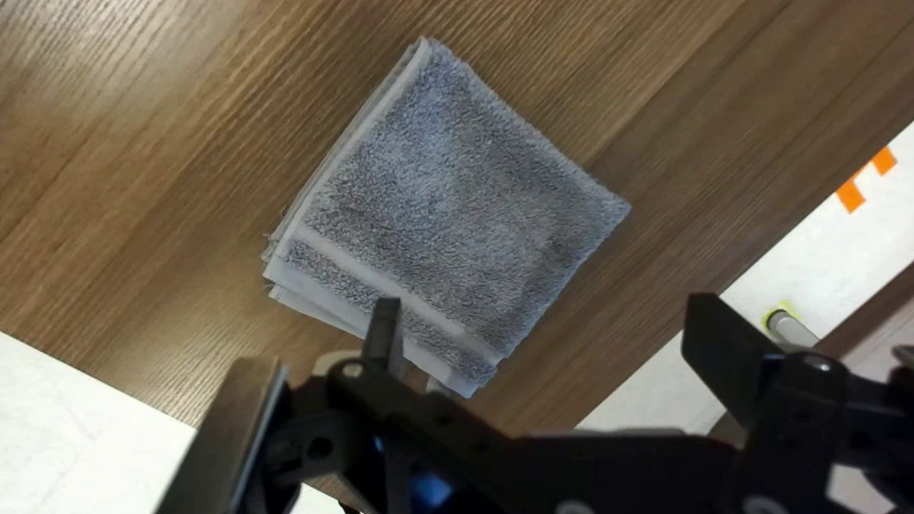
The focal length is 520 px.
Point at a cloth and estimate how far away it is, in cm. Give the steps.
Pixel: (457, 207)
Edges: (349, 333), (526, 121)
Size in the image = √((526 − 349)² + (333 − 121)²) = 276 px
Real size ≈ 16.8 cm
Depth = focal length × real size / size in the image = 520 × 16.8 / 276 = 31.7 cm
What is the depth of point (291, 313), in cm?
33.6
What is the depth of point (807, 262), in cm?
121.8
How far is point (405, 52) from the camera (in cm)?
27.1
